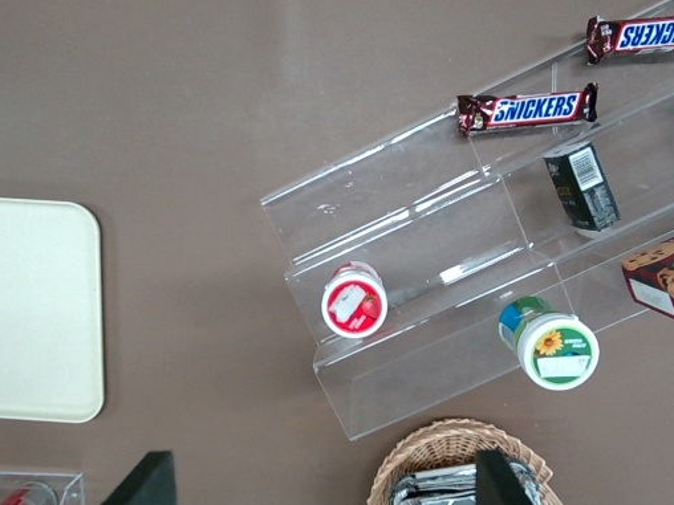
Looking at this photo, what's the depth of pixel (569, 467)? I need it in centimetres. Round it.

60 centimetres

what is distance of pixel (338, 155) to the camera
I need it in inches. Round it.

22 inches

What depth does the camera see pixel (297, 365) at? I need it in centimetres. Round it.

60 centimetres

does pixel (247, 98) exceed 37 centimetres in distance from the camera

Yes

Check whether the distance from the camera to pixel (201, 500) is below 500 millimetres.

No

